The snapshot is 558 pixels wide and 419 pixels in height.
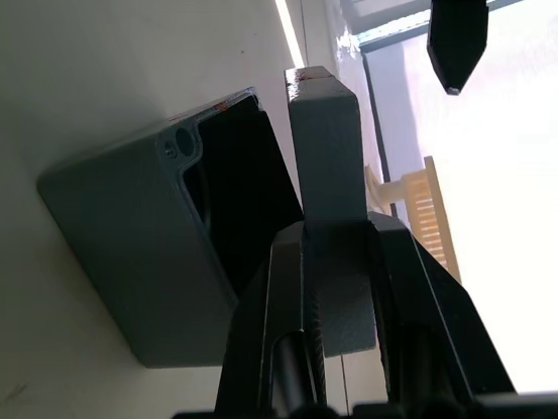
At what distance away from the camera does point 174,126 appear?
10.0 centimetres

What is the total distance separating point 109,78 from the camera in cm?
14.2

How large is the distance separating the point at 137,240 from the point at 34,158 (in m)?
0.036

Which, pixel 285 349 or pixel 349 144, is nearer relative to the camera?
pixel 285 349

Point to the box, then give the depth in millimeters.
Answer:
(160,247), 106 millimeters

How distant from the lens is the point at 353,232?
9.2cm

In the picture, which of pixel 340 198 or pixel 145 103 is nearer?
pixel 340 198

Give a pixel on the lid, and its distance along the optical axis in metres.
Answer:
[326, 166], 0.087 metres

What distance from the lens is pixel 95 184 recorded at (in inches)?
3.99

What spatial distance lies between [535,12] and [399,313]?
1169 mm

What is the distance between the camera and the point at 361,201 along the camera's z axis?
0.089 m

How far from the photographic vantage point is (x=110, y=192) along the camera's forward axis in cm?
10.1

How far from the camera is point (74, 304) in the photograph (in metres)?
0.112

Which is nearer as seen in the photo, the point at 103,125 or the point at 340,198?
the point at 340,198

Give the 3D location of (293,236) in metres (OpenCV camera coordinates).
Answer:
(0.003, 0.006, 0.091)

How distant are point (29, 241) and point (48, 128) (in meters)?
0.034

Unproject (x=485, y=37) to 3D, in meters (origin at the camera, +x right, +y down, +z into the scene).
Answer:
(0.105, -0.087, 0.193)

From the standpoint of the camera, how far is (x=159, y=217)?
0.333 ft
